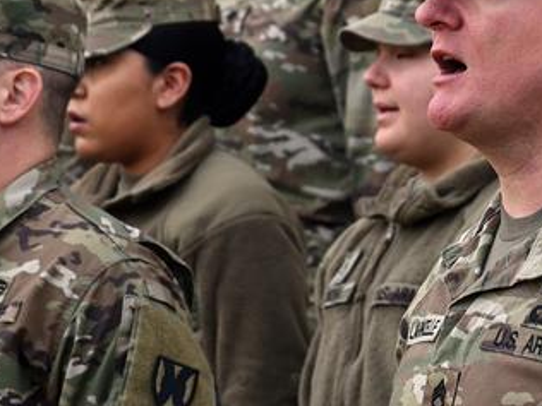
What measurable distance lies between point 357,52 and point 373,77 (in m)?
1.20

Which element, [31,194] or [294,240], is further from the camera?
[294,240]

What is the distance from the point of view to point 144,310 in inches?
338

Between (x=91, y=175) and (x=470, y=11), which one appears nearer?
(x=470, y=11)

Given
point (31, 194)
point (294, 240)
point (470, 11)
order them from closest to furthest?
1. point (470, 11)
2. point (31, 194)
3. point (294, 240)

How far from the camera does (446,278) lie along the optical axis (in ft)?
22.6

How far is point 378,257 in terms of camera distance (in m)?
10.1

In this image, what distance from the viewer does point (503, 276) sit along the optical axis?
656 centimetres

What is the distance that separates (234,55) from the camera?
11285 millimetres

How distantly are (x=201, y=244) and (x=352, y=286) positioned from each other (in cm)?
68

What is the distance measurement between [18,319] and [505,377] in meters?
2.32

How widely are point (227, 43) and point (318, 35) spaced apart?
805 millimetres

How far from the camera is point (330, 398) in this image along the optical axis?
996 centimetres

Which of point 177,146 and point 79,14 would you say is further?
point 177,146

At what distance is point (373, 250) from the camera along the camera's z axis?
10130 mm

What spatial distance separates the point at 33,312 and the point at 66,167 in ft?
12.6

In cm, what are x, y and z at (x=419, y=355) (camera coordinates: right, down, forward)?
(20, 21, 681)

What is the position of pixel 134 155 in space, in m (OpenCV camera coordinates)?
(-0.31, -0.11, 11.17)

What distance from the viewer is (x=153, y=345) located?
8.56m

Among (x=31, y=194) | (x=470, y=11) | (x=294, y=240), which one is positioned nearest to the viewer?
(x=470, y=11)

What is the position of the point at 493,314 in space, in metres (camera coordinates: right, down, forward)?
(0.29, 0.15, 6.50)

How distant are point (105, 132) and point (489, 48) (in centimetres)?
455

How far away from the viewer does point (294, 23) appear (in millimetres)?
12119
